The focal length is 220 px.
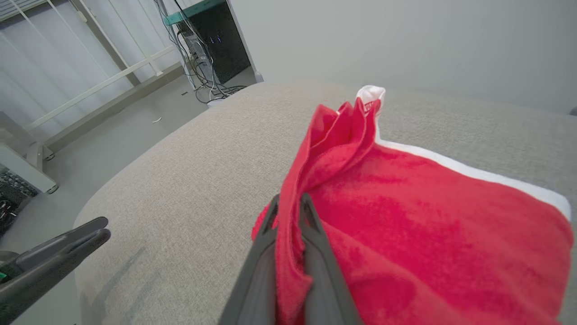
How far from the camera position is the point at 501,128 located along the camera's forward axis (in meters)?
0.217

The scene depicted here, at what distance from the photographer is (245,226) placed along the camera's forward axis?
0.231 m

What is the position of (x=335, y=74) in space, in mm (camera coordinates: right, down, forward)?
(148, -325, 682)

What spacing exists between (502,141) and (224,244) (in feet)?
0.944

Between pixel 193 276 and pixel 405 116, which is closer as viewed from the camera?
pixel 193 276

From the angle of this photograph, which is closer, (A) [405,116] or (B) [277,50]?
(A) [405,116]

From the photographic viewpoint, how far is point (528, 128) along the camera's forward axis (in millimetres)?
206

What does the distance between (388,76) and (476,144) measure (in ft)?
1.444

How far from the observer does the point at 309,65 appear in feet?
2.388

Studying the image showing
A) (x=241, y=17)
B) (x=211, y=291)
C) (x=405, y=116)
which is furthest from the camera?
(x=241, y=17)

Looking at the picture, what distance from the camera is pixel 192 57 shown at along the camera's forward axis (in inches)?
57.47

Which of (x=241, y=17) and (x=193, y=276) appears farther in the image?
(x=241, y=17)

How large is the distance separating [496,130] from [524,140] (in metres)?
0.026

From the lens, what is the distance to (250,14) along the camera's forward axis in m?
0.736

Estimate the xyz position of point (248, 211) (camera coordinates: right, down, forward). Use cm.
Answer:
(-4.4, 3.5, 24.5)

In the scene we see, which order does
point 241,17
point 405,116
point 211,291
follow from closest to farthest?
point 211,291 < point 405,116 < point 241,17

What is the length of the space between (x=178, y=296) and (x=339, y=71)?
684 mm

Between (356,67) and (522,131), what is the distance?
49.5 centimetres

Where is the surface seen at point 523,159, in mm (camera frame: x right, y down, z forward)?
(202, -18, 181)

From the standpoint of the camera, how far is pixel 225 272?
0.201 m

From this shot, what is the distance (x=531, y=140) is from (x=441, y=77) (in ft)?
1.199

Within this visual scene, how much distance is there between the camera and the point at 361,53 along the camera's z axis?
1.914 feet

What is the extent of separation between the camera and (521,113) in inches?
8.85
